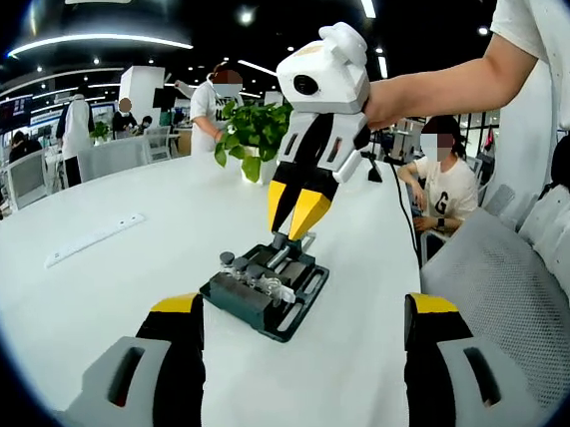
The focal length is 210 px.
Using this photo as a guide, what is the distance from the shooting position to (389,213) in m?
0.600

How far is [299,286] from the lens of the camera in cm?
28.7

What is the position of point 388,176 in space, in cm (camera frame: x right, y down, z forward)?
(61.7, -22.4, 114.5)

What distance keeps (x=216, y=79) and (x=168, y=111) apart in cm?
253.1

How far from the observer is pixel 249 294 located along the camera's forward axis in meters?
0.222

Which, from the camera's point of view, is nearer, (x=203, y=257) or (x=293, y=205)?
(x=293, y=205)

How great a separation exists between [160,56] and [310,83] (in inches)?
240.26

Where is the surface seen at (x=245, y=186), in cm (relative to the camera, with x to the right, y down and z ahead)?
(-13.7, -9.4, 71.5)

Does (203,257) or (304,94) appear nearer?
(304,94)

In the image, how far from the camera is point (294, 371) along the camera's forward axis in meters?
0.176

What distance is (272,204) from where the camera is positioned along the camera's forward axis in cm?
20.4

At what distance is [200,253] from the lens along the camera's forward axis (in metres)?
0.350

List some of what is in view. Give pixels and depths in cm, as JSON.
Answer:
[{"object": "vise", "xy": [274, 298], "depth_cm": 22.7}]

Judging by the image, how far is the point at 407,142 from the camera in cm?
433.2

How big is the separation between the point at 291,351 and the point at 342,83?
271mm

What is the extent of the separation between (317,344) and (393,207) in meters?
0.580

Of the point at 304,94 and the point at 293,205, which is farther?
the point at 293,205

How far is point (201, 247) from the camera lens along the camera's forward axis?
0.367m
